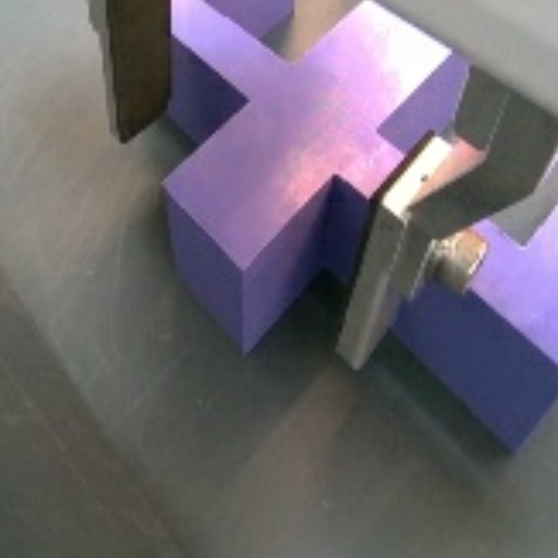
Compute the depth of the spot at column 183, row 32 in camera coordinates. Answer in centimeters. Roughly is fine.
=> In camera coordinates, the spot at column 183, row 32 has a depth of 17cm.
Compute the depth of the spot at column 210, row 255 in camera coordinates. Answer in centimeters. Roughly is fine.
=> In camera coordinates, the spot at column 210, row 255 has a depth of 13cm.
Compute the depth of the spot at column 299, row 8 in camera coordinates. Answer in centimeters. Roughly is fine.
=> In camera coordinates, the spot at column 299, row 8 has a depth of 22cm.
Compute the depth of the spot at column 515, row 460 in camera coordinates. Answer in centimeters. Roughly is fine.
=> In camera coordinates, the spot at column 515, row 460 has a depth of 14cm.
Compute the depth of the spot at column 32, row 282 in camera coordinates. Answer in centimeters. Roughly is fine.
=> In camera coordinates, the spot at column 32, row 282 has a depth of 16cm.
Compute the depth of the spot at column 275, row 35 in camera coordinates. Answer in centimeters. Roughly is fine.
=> In camera coordinates, the spot at column 275, row 35 has a depth of 22cm.
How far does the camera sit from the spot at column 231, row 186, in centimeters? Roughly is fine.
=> The camera is separated from the spot at column 231, row 186 by 14cm.
